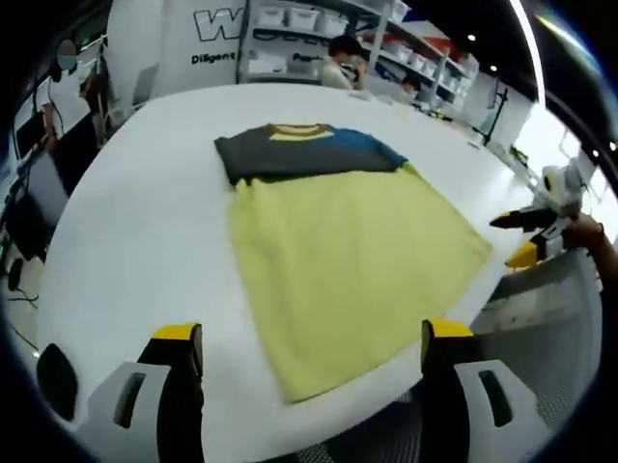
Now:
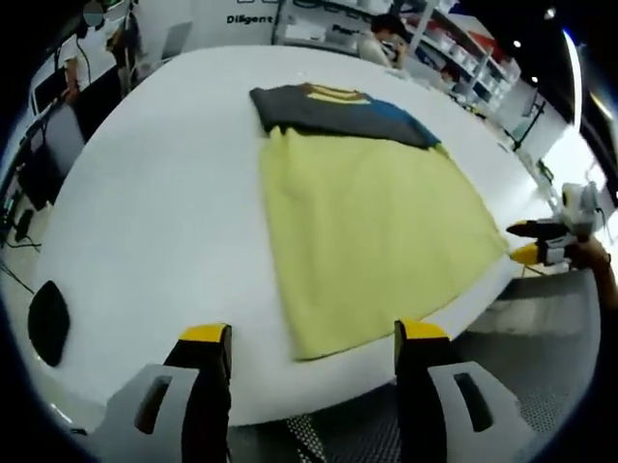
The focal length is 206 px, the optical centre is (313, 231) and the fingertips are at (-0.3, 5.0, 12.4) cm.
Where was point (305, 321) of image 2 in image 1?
[289, 367]
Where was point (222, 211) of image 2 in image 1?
[199, 271]
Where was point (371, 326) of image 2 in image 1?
[358, 361]
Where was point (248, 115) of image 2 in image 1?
[214, 168]
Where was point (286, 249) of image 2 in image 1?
[262, 302]
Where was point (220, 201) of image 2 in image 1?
[196, 261]
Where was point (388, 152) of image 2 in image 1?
[355, 184]
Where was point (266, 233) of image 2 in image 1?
[243, 289]
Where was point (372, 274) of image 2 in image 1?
[350, 311]
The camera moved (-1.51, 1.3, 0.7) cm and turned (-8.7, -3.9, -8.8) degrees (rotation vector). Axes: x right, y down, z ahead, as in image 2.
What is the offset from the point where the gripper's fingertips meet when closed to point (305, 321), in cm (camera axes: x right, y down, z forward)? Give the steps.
In image 1: (289, 367)
Lens distortion: too large to triangulate
Estimated depth ≈ 13.2 cm
Right of the camera ≈ -0.5 cm
Down from the camera ≈ 6.2 cm
From the fingertips = (right, down, depth) - fingertips = (-0.5, 6.2, 13.2) - (-0.3, 5.0, 12.4) = (-0.2, 1.2, 0.8) cm
Between the fingers? maybe
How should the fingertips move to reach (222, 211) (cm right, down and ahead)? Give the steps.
In image 1: (199, 271)
Lens distortion: too large to triangulate
Estimated depth ≈ 16.3 cm
Right of the camera ≈ -7.7 cm
Down from the camera ≈ -1.7 cm
From the fingertips = (right, down, depth) - fingertips = (-7.7, -1.7, 16.3) - (-0.3, 5.0, 12.4) = (-7.4, -6.7, 3.9) cm
Between the fingers? no
